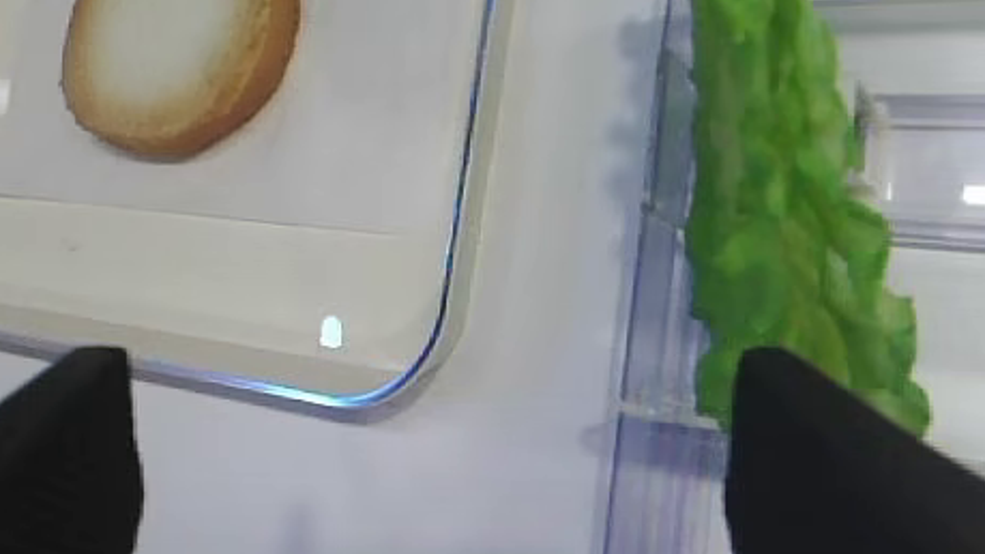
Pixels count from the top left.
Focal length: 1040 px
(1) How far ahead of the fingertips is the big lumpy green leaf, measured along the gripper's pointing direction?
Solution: 36 mm
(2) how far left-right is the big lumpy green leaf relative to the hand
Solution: 52 mm right
